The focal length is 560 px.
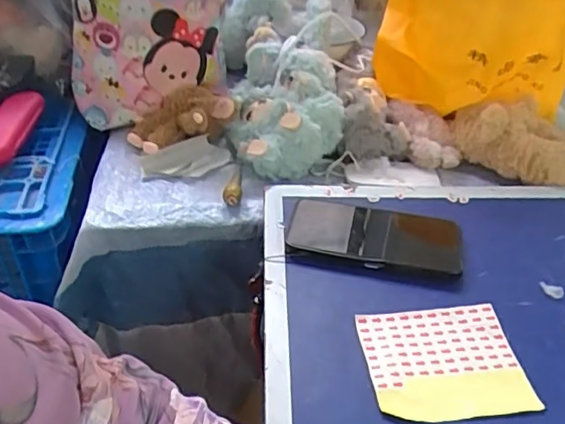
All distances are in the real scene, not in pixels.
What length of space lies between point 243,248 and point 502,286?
0.872 ft

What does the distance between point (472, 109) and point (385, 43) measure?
13.3 cm

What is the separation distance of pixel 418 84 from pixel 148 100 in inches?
13.13

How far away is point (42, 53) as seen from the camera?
74.9 cm

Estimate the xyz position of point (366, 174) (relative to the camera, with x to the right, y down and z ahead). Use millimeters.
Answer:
(100, -44, 659)

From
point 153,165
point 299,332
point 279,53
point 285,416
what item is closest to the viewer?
point 285,416

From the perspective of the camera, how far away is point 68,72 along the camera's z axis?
74.7cm

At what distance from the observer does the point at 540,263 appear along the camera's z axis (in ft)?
1.706

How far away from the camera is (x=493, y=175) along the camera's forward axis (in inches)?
26.21

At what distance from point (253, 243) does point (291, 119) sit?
0.144 meters

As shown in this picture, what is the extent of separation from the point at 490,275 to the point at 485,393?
0.127 metres

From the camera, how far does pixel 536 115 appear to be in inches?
27.57

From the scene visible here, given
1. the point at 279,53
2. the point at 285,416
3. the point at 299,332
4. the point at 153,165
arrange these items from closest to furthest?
the point at 285,416
the point at 299,332
the point at 153,165
the point at 279,53

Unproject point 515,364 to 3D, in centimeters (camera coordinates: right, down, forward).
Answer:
(18.5, 12.1, 44.0)

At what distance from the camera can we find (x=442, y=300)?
0.484 metres

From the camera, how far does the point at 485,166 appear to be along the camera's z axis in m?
0.665

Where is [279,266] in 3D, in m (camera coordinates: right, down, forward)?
(-0.003, 0.050, 0.511)

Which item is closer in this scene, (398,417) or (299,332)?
(398,417)

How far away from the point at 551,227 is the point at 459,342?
192 mm

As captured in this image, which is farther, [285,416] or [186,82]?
[186,82]

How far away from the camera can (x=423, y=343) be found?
0.453 meters

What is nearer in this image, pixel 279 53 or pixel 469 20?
pixel 469 20

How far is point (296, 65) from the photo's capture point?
670 millimetres
